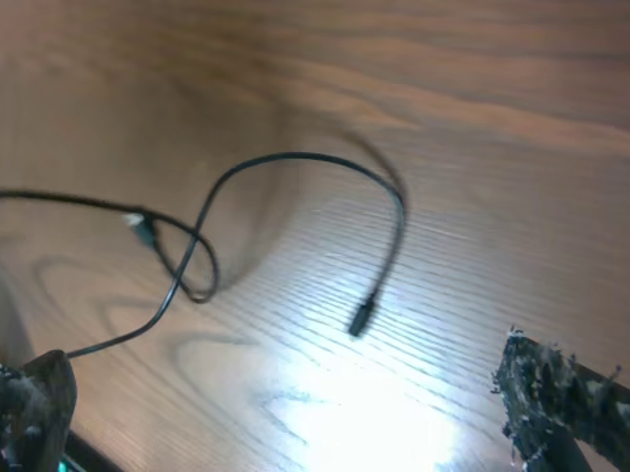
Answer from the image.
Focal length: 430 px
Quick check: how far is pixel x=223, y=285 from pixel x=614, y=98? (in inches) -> around 10.7 in
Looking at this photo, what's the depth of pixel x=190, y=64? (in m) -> around 0.325 m
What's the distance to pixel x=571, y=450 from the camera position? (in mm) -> around 82 mm
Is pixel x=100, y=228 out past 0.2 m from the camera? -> yep
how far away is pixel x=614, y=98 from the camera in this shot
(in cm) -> around 22.3 cm
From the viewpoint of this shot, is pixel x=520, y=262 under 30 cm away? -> yep
